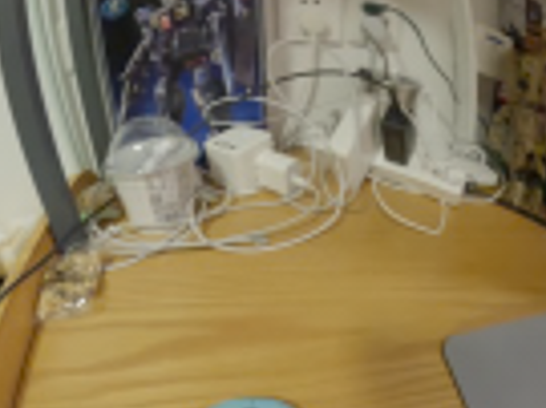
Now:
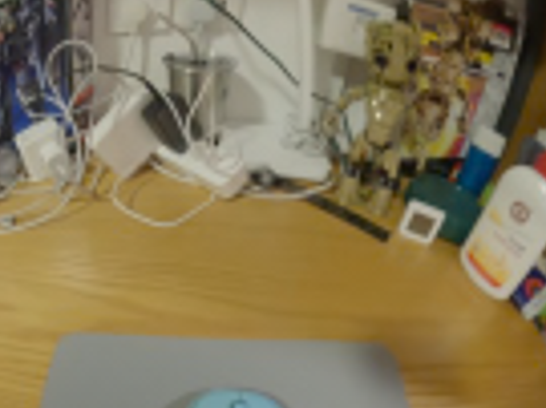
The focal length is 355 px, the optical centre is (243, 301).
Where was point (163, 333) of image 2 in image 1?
[505, 321]
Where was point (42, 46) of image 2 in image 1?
[230, 42]
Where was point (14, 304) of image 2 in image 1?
[361, 326]
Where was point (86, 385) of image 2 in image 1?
[490, 378]
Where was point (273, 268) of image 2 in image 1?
[521, 259]
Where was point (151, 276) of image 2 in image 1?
[463, 277]
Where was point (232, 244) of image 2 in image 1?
[488, 243]
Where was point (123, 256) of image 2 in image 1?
[427, 262]
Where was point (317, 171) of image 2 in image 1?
[490, 177]
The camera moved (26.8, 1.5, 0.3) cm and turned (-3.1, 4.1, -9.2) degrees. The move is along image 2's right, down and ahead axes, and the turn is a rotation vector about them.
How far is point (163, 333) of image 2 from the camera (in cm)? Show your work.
In image 1: (505, 321)
Lens distortion: too large to triangulate
Depth by eye: about 26.3 cm
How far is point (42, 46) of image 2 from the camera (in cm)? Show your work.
In image 1: (230, 42)
Lens distortion: too large to triangulate
Depth by eye: about 29.9 cm
